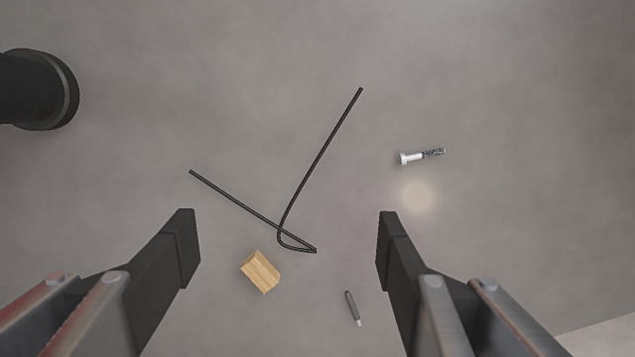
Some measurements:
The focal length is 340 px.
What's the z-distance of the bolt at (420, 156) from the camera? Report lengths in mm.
400
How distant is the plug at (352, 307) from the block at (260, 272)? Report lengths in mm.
130
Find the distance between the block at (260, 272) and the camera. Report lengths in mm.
413
